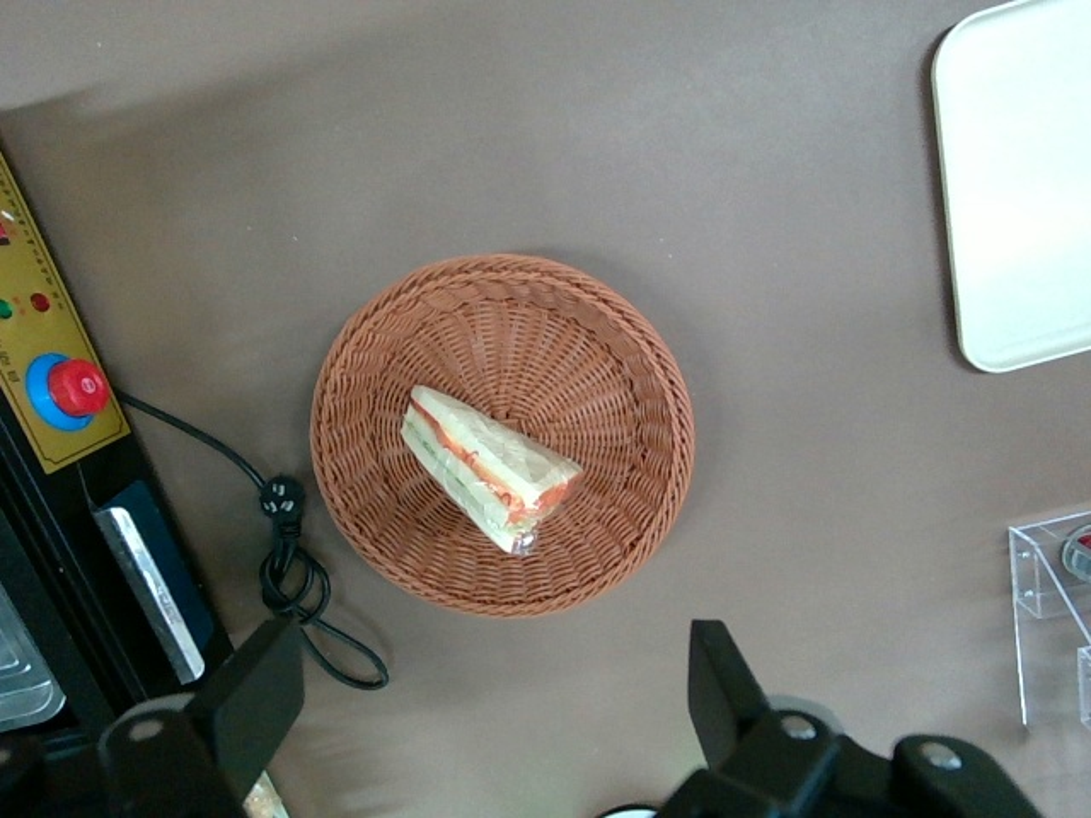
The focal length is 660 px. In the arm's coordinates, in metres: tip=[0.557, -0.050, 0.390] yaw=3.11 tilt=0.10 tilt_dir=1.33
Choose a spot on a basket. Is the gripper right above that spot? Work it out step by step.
Basket: pixel (520, 336)
Going straight down, the gripper lands at: (541, 360)
Gap right in the picture ~ -0.017 m
Gap up in the picture ~ 0.019 m
Picture right, in the arm's axes = (cos(yaw), sin(yaw)) = (cos(3.11), sin(3.11)) = (-1.000, 0.032)
Picture up, in the arm's axes = (-sin(yaw), cos(yaw)) = (-0.032, -1.000)
Move = gap right * picture right + gap up * picture up = -0.017 * (-1.000, 0.032) + 0.019 * (-0.032, -1.000) = (0.016, -0.020) m
Target = tip + move = (0.557, -0.050) + (0.016, -0.020) = (0.573, -0.070) m
Distance to move = sqrt(0.016**2 + (-0.020)**2) = 0.026 m
Lined up (within 0.02 m)? 0.026 >= 0.02, so no
